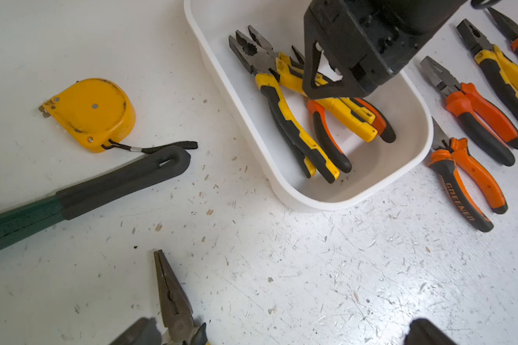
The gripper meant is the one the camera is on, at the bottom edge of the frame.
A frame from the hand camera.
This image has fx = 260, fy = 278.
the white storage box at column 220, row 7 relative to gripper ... Left: 71 millimeters, up: 122 millimeters and forward: 277 millimeters
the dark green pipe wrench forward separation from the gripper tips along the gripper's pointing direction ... 109 millimeters
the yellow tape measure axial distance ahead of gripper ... 166 millimeters
